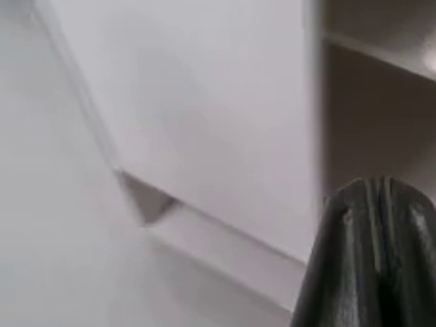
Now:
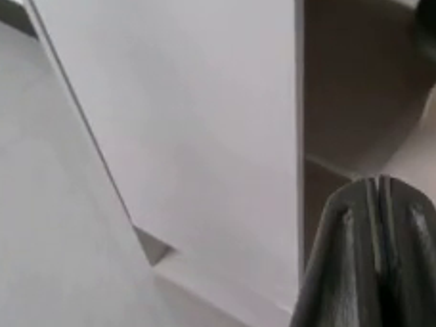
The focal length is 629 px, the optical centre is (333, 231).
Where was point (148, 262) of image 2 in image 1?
[141, 221]
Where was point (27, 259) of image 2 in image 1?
[4, 221]
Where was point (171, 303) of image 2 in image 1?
[164, 265]
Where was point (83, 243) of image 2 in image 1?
[67, 204]
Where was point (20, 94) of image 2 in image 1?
[5, 52]
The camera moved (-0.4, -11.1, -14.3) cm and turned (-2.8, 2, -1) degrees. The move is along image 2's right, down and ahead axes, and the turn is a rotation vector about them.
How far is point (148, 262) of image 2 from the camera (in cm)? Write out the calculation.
Match in image 1: (141, 221)
Lens distortion: small
Without the rotation = (141, 221) rotated by (2.8, -2, 1) degrees = (117, 186)
Shift in y = 186 - 262 = -76 px
Pixels from centre = 186 - 231 = -45 px
Depth = (focal length * move down - pixels from centre * move ahead) / shift = (629 * (-11.1) - (-45) * (-14.3)) / (-76) = (-6981.9 - 643.5) / (-76) = -7625.4 / (-76) = 100.3 cm
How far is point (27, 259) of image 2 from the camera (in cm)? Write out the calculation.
Match in image 1: (4, 221)
Lens distortion: small
Without the rotation = (4, 221) rotated by (2.8, -2, 1) degrees = (-25, 184)
Shift in y = 184 - 259 = -75 px
Pixels from centre = 184 - 231 = -47 px
Depth = (focal length * move down - pixels from centre * move ahead) / shift = (629 * (-11.1) - (-47) * (-14.3)) / (-75) = (-6981.9 - 672.1) / (-75) = -7654 / (-75) = 102.1 cm
